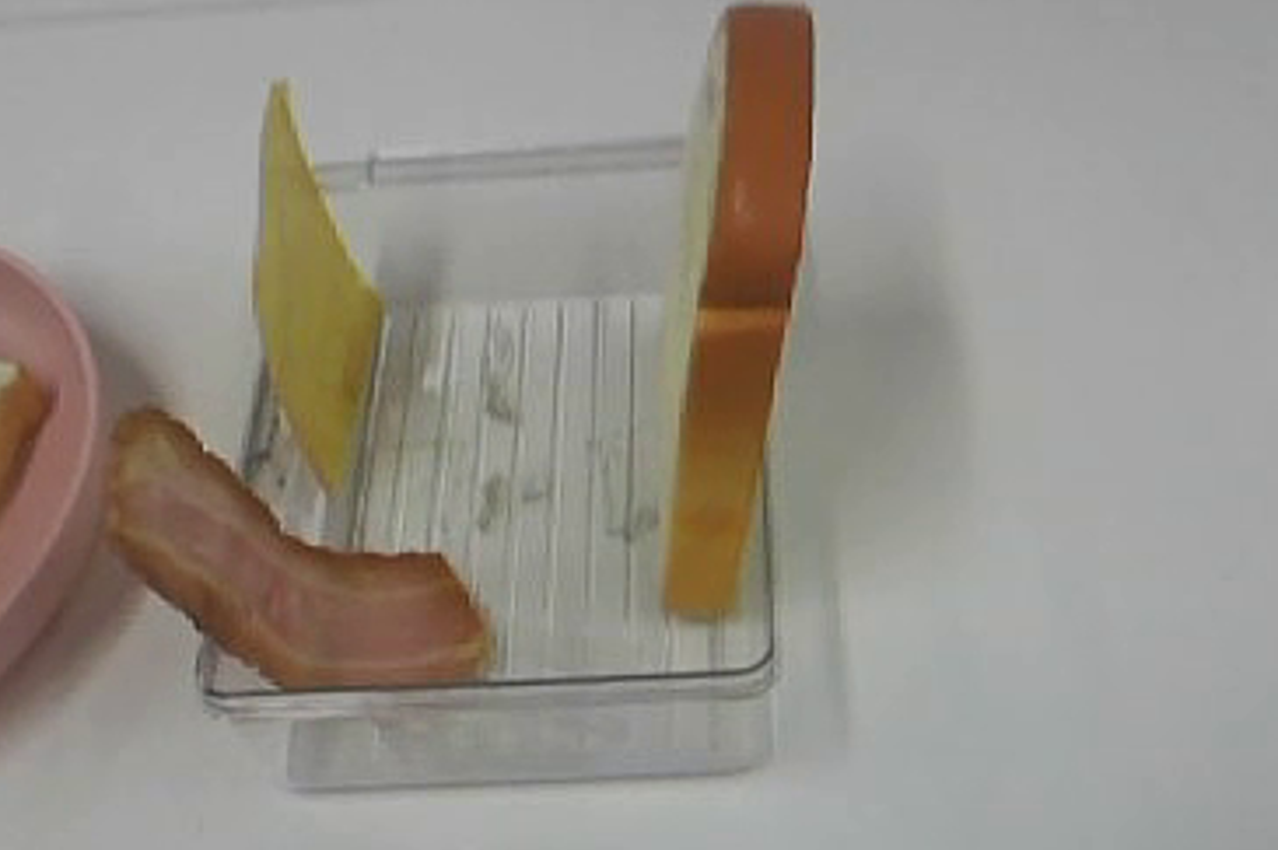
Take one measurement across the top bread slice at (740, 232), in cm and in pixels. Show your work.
Physical size ≈ 14.5 cm
Opposite edges: (687, 615), (772, 5)
Size in the image = √((772 - 687)² + (615 - 5)²) = 616 px
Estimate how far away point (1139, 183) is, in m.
0.537
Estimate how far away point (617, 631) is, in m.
0.452
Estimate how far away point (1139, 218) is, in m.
0.528
